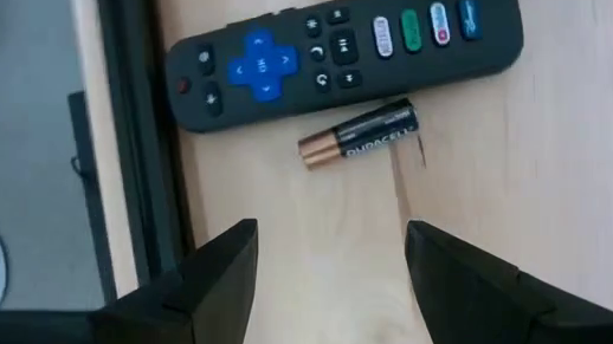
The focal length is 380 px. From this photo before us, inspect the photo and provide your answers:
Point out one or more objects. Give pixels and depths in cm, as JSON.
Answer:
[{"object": "black remote", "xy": [347, 47], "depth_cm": 14.3}, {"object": "black-and-copper battery", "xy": [359, 135], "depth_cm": 15.2}]

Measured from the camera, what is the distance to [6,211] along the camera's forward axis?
1.096 m

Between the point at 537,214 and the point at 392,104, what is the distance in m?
0.073

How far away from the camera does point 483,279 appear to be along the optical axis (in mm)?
69

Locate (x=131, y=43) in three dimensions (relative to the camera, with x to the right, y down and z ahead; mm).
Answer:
(-73, -54, 158)

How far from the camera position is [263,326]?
0.171 m

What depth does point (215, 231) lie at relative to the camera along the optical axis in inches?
6.80

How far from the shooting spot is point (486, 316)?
0.068 metres

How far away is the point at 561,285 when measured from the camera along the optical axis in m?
0.153

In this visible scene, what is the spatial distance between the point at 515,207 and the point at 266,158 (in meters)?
0.104

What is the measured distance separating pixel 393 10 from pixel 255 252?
0.103 meters

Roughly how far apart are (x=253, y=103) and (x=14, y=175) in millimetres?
1267

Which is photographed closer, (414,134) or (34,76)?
(414,134)

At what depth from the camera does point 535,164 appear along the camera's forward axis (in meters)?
0.154

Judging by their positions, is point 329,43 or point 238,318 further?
point 329,43

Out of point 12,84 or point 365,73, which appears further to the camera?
point 12,84

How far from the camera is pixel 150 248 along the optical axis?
159 millimetres

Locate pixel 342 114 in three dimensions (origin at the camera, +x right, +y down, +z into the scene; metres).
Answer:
(0.015, -0.025, 0.163)
